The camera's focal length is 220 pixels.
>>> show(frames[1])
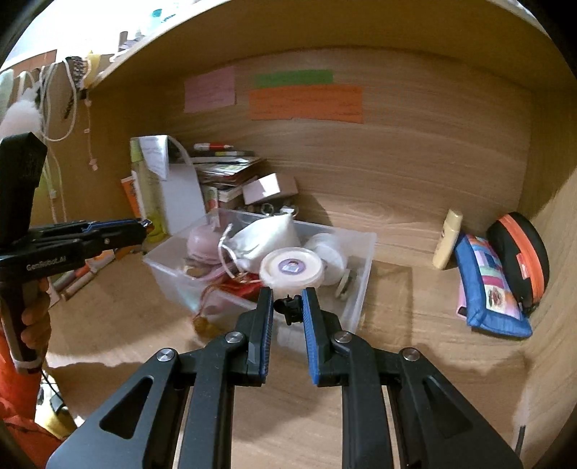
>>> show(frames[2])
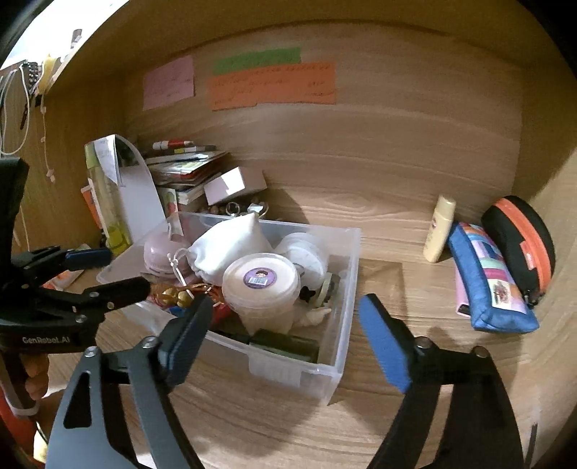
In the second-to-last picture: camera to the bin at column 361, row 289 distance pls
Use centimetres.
approximately 19.0 centimetres
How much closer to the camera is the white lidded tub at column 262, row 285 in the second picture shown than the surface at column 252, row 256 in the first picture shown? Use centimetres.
8.1 centimetres
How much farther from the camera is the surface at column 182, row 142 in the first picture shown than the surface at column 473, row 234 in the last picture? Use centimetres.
24.0 centimetres
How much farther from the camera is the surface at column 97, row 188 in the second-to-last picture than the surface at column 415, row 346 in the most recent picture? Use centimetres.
26.6 centimetres
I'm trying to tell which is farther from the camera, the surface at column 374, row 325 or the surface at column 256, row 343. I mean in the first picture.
the surface at column 374, row 325
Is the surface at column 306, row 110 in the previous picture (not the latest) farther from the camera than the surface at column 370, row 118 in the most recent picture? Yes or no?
yes
